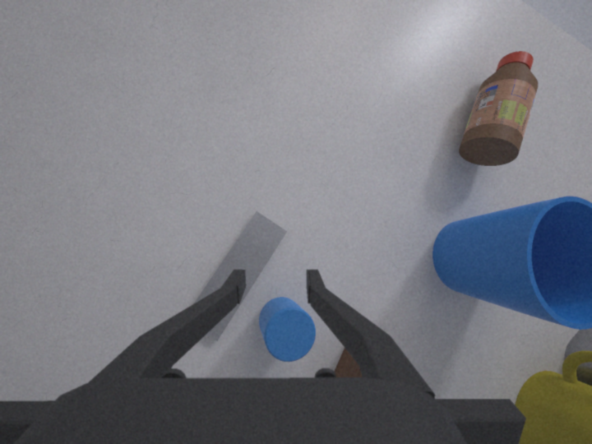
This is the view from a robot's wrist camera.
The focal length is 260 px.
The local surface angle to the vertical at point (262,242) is 90 deg.
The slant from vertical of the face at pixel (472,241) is 5 deg.
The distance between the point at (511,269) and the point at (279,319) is 16.5 centimetres.
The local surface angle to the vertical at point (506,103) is 54 deg.
